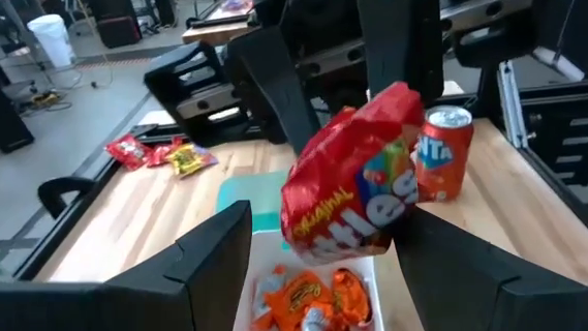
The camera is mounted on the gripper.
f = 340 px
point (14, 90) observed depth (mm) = 3816
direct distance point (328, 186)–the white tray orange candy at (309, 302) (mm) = 286
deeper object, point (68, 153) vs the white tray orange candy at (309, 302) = point (68, 153)
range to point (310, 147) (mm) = 101
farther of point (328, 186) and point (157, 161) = point (157, 161)
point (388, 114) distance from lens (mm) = 87
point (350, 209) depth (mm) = 91
